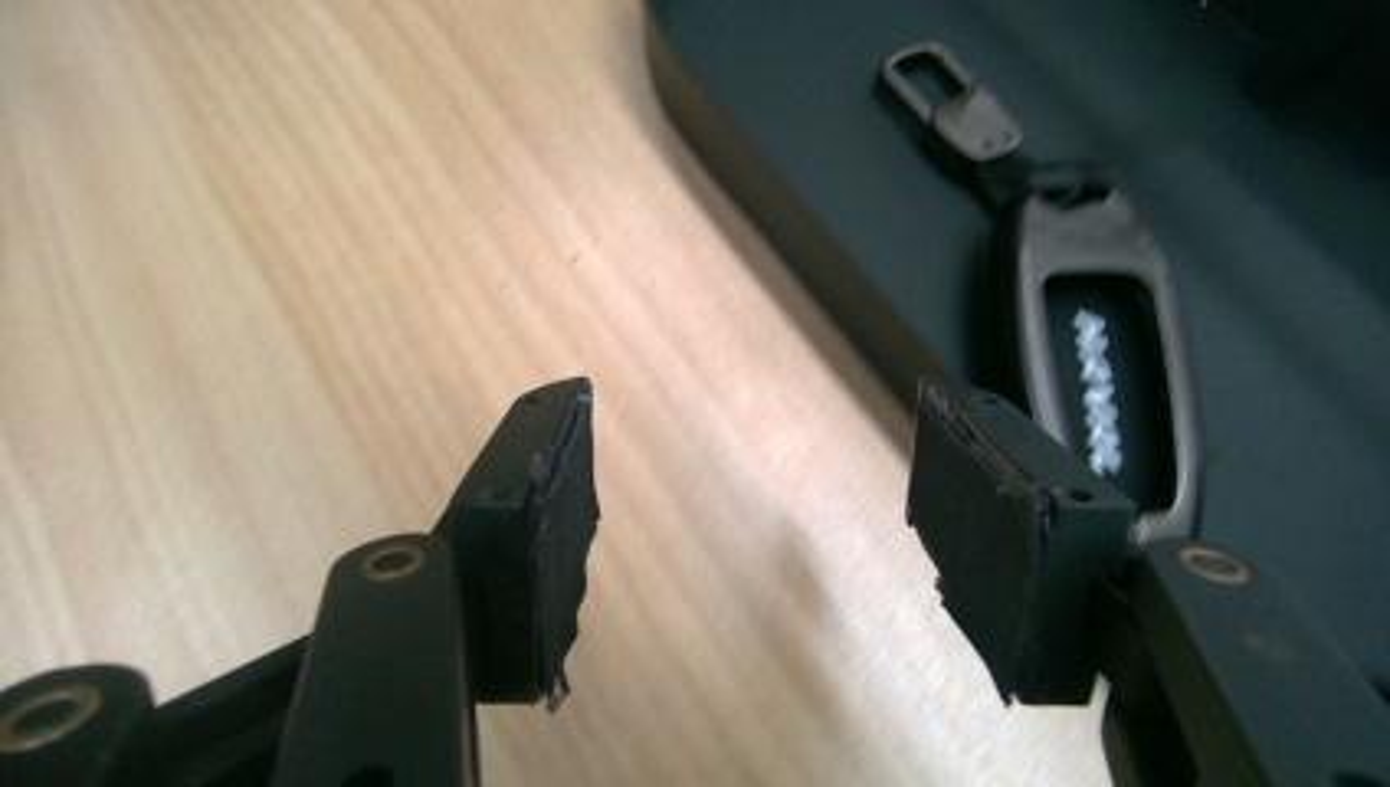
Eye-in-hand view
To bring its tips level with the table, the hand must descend 50 millimetres.
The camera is 158 millimetres above the table.
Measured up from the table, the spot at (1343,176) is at 0 millimetres.
